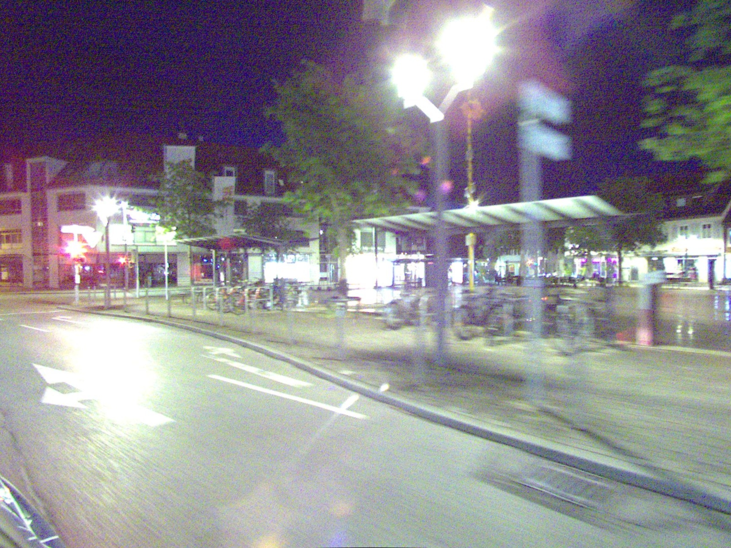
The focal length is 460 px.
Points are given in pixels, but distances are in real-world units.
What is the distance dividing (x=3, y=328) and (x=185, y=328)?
5764 millimetres

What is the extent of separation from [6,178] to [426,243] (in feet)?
167

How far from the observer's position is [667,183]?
160ft

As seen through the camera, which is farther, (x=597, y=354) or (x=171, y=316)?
(x=171, y=316)

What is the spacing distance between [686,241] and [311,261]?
4036 cm

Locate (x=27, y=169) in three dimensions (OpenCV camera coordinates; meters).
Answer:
(-35.92, -10.81, 49.04)

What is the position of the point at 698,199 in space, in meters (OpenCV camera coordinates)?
(32.11, -6.99, 43.33)

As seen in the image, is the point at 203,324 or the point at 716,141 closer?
the point at 716,141

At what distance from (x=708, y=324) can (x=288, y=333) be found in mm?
10083

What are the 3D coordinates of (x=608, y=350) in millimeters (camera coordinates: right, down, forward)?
(4045, 1233, 7522)

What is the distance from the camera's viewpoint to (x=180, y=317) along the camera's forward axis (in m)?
15.1

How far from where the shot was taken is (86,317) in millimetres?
17320

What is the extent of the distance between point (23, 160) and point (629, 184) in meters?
65.2

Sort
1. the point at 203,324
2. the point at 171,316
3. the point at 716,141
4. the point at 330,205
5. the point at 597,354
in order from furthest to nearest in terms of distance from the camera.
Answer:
1. the point at 171,316
2. the point at 330,205
3. the point at 203,324
4. the point at 716,141
5. the point at 597,354

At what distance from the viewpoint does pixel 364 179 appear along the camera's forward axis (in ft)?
45.4

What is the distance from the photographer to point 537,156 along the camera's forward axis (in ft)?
15.3

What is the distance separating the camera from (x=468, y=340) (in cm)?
859

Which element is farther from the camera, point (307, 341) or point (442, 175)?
point (307, 341)

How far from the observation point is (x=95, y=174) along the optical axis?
4898 centimetres

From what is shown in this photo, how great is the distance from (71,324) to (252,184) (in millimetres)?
41759

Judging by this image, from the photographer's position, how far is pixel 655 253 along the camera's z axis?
154ft

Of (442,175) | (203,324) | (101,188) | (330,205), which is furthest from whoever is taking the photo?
(101,188)

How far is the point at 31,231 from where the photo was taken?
49146mm
